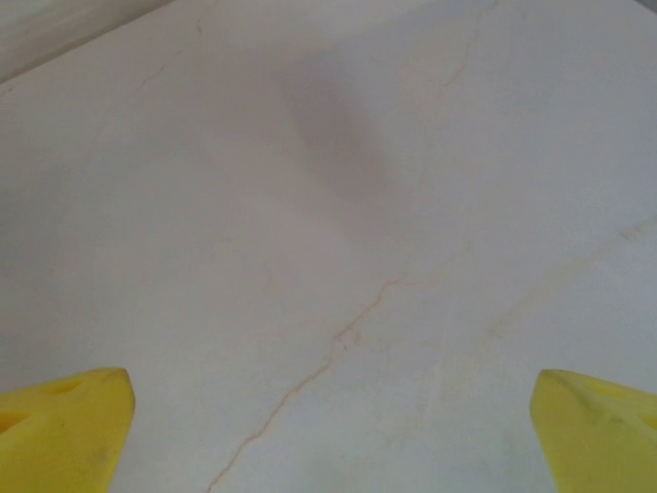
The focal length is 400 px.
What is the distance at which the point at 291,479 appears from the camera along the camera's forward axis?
141 millimetres

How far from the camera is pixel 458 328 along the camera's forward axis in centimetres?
15.1

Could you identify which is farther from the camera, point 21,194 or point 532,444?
point 21,194

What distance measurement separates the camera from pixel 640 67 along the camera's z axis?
0.618 feet

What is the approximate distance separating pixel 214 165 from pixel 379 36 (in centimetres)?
13.5

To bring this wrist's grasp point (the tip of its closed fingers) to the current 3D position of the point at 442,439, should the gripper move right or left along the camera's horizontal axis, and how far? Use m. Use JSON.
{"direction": "right", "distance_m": 0.038}

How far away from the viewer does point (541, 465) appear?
0.404 feet

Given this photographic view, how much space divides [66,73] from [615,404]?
0.454 m

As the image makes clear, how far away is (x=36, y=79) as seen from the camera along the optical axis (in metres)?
0.378

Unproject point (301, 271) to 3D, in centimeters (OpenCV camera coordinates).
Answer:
(-1.1, 1.1, 18.4)

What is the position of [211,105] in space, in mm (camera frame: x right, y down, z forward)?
(-78, -96, 273)

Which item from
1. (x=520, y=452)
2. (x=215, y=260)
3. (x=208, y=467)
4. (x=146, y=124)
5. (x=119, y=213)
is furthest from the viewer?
(x=146, y=124)

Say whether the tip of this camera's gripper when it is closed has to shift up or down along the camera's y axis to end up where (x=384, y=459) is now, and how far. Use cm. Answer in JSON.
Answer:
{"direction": "down", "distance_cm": 3.9}

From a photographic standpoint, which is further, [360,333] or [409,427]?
[360,333]

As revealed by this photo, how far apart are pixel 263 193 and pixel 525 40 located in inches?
6.53

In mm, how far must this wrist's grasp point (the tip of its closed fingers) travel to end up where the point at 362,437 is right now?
60

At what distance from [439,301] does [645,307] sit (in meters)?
0.068

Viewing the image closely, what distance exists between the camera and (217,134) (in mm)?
255

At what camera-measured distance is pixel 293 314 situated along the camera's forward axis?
0.571 ft

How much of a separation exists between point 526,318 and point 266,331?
10.3cm

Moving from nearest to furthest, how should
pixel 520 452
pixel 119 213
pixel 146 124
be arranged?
pixel 520 452 < pixel 119 213 < pixel 146 124

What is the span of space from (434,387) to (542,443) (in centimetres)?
5.4

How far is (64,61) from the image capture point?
38.1 cm

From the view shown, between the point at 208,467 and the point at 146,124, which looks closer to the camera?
the point at 208,467

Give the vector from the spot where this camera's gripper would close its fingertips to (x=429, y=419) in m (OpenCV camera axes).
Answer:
(0.034, 0.026, 0.045)

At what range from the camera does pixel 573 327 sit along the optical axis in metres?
0.140

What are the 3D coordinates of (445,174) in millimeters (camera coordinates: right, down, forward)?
(55, -34, 189)
